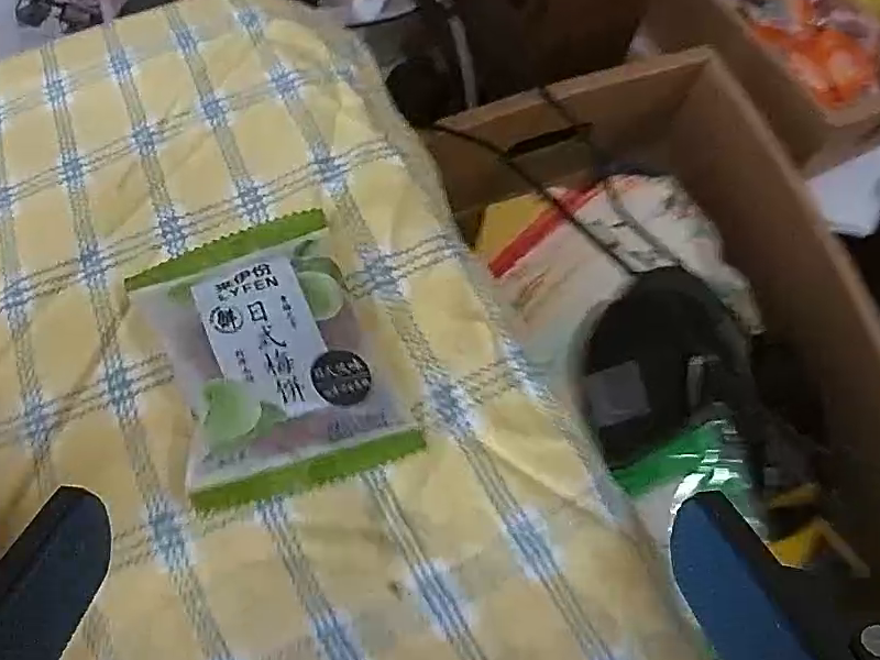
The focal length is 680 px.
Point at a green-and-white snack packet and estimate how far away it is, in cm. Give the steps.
Location: (282, 378)
Opposite edges: (181, 391), (363, 331)
Apparent size = √((363 - 181)² + (391 - 331)²) = 192 px
Actual size ≈ 5.4 cm
Depth = focal length · actual size / apparent size = 680 · 5.4 / 192 = 19.1 cm
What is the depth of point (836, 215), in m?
0.52
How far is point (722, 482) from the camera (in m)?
0.36
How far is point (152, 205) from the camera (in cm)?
22.3
